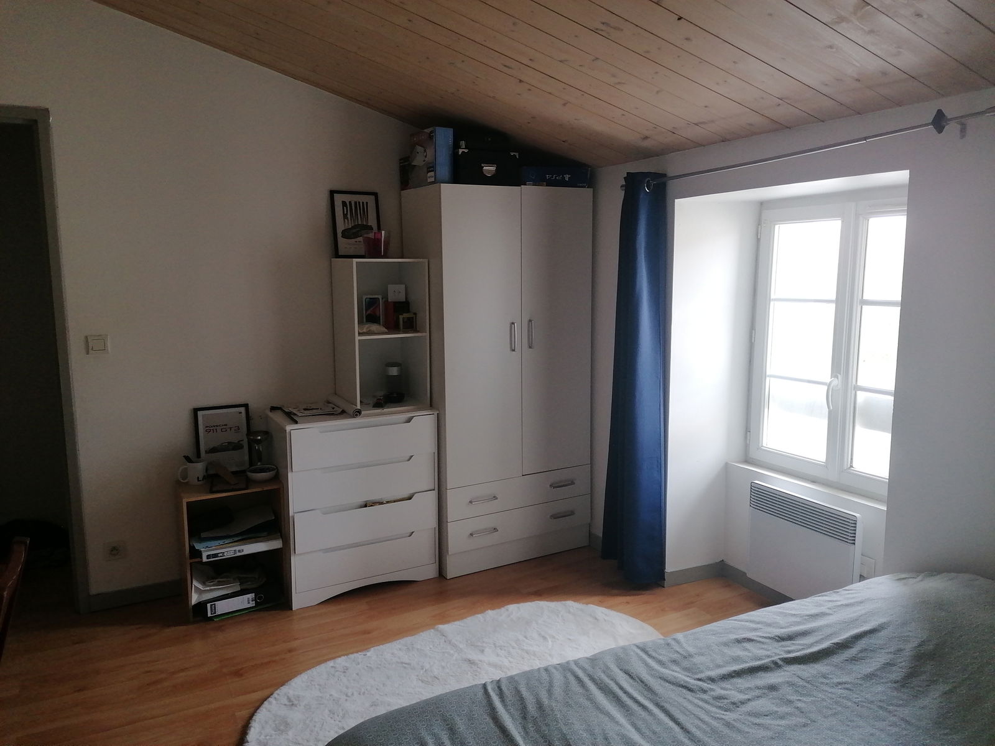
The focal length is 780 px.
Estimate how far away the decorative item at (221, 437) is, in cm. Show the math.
Edge pixels: (230, 404), (231, 471)
Physical size: about 30.2 cm
Apparent size = sqrt((231 - 230)^2 + (471 - 404)^2) = 67 px
Distance from the camera = focal length * physical size / apparent size = 780 * 30.2 / 67 = 351.6 cm
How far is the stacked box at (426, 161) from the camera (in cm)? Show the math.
Edge pixels: (427, 128), (427, 185)
Physical size: about 27.0 cm
Apparent size = 185 - 128 = 57 px
Distance from the camera = focal length * physical size / apparent size = 780 * 27.0 / 57 = 369.5 cm
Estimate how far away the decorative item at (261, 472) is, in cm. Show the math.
Edge pixels: (246, 474), (277, 472)
Physical size: about 14.0 cm
Apparent size = sqrt((277 - 246)^2 + (474 - 472)^2) = 31 px
Distance from the camera = focal length * physical size / apparent size = 780 * 14.0 / 31 = 352.3 cm
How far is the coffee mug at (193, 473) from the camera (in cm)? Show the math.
Edge pixels: (177, 473), (206, 473)
Physical size: about 12.5 cm
Apparent size = 206 - 177 = 29 px
Distance from the camera = focal length * physical size / apparent size = 780 * 12.5 / 29 = 336.2 cm
